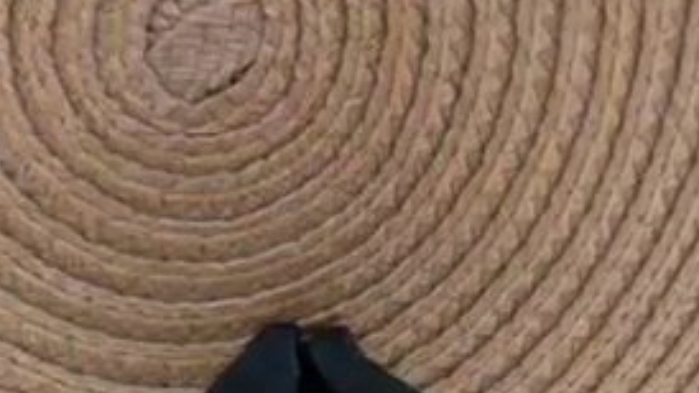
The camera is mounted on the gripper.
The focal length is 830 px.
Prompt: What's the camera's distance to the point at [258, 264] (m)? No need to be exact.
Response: about 0.11 m

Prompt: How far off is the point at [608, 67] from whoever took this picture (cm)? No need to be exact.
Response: about 11 cm

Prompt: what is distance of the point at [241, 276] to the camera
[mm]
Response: about 106 mm

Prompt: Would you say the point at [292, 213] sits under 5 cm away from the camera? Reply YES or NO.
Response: NO

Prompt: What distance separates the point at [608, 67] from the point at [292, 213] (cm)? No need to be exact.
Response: about 4 cm

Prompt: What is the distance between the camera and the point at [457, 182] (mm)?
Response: about 111 mm

